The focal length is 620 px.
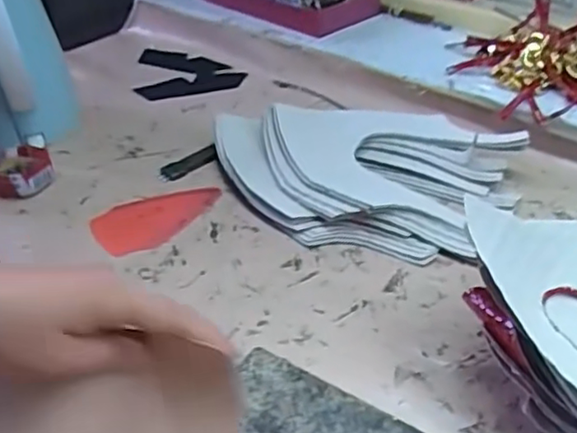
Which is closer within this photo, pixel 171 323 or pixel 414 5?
pixel 171 323

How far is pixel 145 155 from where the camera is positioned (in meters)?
0.850

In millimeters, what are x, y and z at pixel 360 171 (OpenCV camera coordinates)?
(85, -52, 727)

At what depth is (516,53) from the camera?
770 mm

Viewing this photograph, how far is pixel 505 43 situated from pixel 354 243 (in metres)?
0.376

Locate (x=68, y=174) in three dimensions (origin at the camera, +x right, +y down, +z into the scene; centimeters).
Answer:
(-27.9, -5.3, 83.3)

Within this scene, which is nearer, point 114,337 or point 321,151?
point 114,337

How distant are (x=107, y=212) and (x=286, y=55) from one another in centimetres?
40.1

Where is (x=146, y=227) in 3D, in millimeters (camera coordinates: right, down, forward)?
(-156, 13, 708)

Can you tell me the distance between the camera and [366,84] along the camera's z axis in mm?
880

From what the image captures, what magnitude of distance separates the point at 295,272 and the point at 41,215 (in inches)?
13.33

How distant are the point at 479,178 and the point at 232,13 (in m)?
0.633

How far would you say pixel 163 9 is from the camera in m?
1.212

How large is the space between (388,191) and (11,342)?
46.3cm

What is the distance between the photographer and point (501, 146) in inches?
26.53

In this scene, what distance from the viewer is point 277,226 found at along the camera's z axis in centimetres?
67.4

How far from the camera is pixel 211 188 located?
0.759 m

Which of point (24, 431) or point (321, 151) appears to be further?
point (321, 151)

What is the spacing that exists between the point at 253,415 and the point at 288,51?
0.651 meters

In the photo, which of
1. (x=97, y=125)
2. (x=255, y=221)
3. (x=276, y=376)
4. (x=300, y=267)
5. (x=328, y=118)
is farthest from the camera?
(x=97, y=125)

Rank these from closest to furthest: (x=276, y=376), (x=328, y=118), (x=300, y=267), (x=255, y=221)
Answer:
(x=276, y=376)
(x=300, y=267)
(x=255, y=221)
(x=328, y=118)

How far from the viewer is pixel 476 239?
43.3 cm

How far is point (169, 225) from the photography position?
70.7 cm
